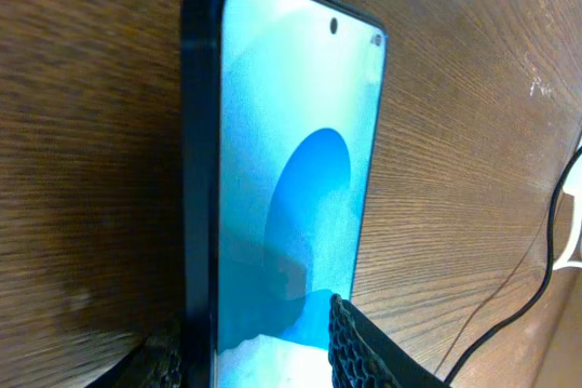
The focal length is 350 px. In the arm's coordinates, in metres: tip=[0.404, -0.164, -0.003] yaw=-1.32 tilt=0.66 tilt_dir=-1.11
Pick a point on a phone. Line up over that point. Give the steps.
Phone: pixel (284, 56)
Spot straight below the gripper: (264, 318)
Error right in the image ≈ 0.004 m
Error up in the image ≈ 0.066 m
Image right, in the arm's axes = (cos(yaw), sin(yaw)) = (cos(-1.32), sin(-1.32)) = (0.248, -0.969)
Image up, in the arm's axes = (-sin(yaw), cos(yaw)) = (0.969, 0.248)
Move = error right × image right + error up × image up = 0.004 × (0.248, -0.969) + 0.066 × (0.969, 0.248) = (0.065, 0.012) m
Goal = tip + move = (0.404, -0.164) + (0.065, 0.012) = (0.469, -0.152) m
Distance to move = √(0.065² + 0.012²) = 0.066 m
Lined up to begin with (within 0.02 m)? 0.066 ≥ 0.02, so no
